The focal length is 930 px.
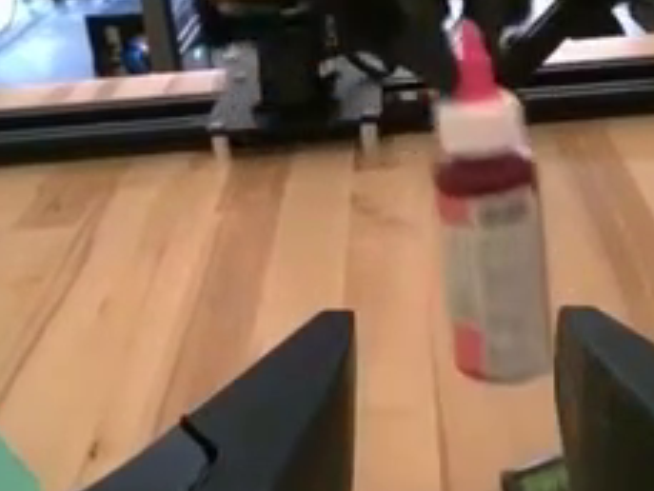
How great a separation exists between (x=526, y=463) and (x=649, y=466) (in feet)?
0.976

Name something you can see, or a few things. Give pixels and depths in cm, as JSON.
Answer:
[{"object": "seemingly dark-red white-capped dropper bottle", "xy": [489, 238], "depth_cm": 29.5}]

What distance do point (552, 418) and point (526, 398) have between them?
16mm

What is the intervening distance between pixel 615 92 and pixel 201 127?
300mm

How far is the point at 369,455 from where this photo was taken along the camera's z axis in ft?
1.248

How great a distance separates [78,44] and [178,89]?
3142mm

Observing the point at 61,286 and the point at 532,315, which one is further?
the point at 61,286

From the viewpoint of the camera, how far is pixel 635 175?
0.570 metres

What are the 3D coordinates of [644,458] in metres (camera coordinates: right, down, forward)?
(0.027, 0.018, 0.078)

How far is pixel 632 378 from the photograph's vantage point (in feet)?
0.274

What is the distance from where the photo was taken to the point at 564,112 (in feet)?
2.161

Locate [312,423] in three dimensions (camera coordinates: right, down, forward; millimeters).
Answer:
(-1, 15, 77)

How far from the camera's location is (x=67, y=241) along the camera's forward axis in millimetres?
577

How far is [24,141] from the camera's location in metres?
0.694

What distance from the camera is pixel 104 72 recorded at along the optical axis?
96.71 inches

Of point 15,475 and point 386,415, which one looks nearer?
point 15,475

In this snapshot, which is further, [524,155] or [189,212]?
[189,212]

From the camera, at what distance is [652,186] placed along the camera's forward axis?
556mm
